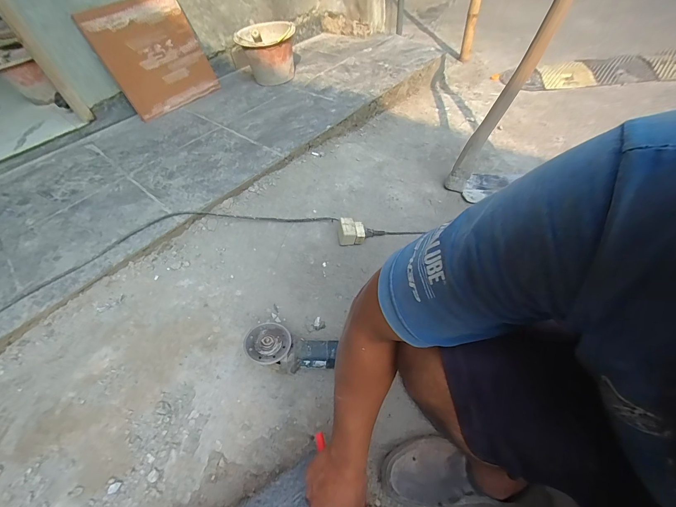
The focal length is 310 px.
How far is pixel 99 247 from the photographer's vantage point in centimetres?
88.5

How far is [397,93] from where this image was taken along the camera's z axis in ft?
4.59

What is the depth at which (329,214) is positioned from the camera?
969 millimetres

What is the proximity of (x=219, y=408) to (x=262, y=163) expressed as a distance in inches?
30.32

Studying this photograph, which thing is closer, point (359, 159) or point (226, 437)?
point (226, 437)

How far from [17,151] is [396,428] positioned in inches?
69.01

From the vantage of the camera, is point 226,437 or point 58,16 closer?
point 226,437

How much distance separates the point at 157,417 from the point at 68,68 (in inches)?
58.63

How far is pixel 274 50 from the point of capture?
4.618 ft

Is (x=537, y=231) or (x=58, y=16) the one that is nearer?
(x=537, y=231)

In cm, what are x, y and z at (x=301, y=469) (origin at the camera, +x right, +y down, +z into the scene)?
(-6.2, 36.7, 52.7)

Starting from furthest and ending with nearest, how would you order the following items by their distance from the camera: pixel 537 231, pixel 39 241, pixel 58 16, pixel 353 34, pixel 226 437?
pixel 353 34
pixel 58 16
pixel 39 241
pixel 226 437
pixel 537 231

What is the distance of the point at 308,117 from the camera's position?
125.9 cm

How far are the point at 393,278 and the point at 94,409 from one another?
720mm

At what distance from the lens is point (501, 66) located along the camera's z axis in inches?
70.73

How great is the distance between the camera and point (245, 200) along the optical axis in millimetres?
1005

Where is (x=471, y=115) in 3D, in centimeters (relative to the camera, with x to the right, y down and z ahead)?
(59.8, -62.2, 139.6)

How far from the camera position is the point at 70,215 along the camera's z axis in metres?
1.02

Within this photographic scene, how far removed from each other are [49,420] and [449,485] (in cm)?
77.9

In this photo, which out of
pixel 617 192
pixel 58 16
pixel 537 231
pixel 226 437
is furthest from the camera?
pixel 58 16

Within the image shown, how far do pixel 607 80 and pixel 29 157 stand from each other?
104.40 inches

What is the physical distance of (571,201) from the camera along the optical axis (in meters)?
0.17

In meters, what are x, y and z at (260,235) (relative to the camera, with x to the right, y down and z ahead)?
(-0.233, -0.055, 0.928)
